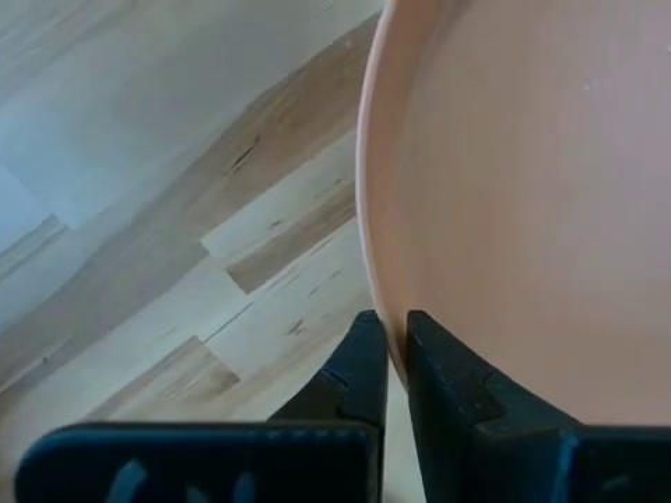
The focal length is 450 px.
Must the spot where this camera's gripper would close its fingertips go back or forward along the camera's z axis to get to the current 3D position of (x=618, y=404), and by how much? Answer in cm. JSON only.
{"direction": "forward", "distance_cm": 2.5}

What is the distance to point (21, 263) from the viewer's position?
24.6 centimetres

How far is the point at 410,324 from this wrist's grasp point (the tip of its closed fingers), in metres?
0.013

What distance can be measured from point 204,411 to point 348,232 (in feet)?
0.489

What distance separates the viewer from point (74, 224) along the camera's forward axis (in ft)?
0.807

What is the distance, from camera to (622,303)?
0.136 m

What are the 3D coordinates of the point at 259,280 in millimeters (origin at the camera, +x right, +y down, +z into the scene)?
(-46, 17, 277)

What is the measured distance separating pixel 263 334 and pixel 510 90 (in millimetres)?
213

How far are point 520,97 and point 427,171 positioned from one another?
0.110 feet

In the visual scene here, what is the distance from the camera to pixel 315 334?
296 millimetres

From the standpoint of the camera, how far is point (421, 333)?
91 mm

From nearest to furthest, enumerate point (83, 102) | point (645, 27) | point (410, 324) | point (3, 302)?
point (410, 324), point (645, 27), point (83, 102), point (3, 302)

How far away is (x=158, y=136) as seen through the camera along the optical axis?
0.241 meters

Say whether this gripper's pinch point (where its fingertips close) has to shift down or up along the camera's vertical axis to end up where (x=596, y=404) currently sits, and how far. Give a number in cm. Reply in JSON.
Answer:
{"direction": "down", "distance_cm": 2.7}

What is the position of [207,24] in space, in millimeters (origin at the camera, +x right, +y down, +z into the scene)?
(-64, -114, 230)

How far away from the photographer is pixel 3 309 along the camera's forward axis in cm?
25.1

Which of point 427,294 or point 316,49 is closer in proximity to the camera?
point 427,294

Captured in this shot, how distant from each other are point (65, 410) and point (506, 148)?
0.940 ft

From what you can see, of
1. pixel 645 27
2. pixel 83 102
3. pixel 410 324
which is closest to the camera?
pixel 410 324

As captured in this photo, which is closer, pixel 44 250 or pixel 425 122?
pixel 425 122

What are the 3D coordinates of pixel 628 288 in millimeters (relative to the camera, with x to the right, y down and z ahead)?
(91, 12, 136)

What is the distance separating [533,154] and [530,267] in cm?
3.3

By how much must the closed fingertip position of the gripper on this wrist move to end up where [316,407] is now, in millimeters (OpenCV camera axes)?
(-18, 1, -47)

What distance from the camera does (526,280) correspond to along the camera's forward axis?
13.2 cm

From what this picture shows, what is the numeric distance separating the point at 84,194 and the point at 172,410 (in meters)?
0.142

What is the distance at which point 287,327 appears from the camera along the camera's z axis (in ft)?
0.952

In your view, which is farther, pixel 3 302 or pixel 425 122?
pixel 3 302
